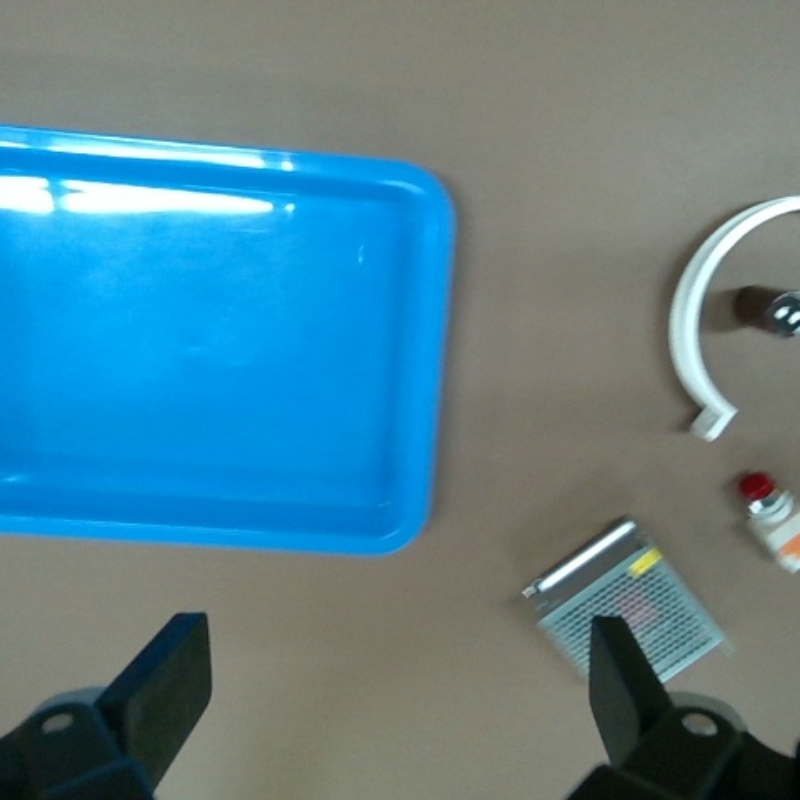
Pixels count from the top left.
(1) Moving sideways at a steady speed, the blue tray at 180,340 would exit the picture slowest by heading which way, right or left?
Solution: right
(2) Sliding the blue tray at 180,340 straight sideways out of the frame, which way is the longer trip, right or left?
Solution: right
